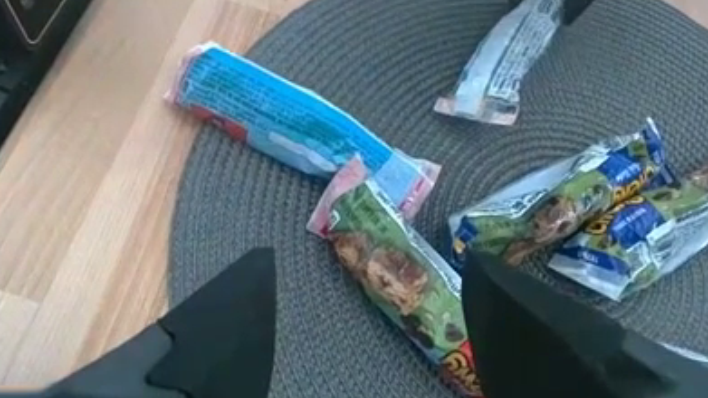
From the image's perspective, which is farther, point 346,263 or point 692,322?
point 692,322

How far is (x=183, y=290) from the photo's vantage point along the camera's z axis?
243 mm

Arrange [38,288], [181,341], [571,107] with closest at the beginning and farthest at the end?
[181,341] → [38,288] → [571,107]

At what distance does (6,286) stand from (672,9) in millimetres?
396

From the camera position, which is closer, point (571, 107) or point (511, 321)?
point (511, 321)

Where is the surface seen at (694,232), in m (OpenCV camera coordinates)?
(0.158, 0.015, 0.282)

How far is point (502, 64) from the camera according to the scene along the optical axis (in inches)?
12.14

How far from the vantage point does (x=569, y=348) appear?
7.2 centimetres

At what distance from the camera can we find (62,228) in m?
0.246

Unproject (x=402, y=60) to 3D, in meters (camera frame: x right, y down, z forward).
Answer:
(0.026, -0.074, 0.315)

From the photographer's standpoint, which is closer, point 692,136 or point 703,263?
point 703,263

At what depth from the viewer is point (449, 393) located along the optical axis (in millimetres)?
248

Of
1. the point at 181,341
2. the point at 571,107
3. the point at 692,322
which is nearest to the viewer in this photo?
the point at 181,341

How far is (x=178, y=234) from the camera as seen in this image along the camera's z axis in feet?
0.829

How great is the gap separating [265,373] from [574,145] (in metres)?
0.259

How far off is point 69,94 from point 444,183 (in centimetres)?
18.6

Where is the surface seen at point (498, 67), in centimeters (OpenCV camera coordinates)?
(7.4, -6.8, 30.7)

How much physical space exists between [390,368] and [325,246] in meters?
0.059

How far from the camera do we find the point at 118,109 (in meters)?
0.274

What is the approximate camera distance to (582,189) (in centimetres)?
27.0

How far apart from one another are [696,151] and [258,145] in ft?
0.784

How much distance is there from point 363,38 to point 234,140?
0.306ft

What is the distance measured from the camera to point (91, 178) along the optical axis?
25.8 cm
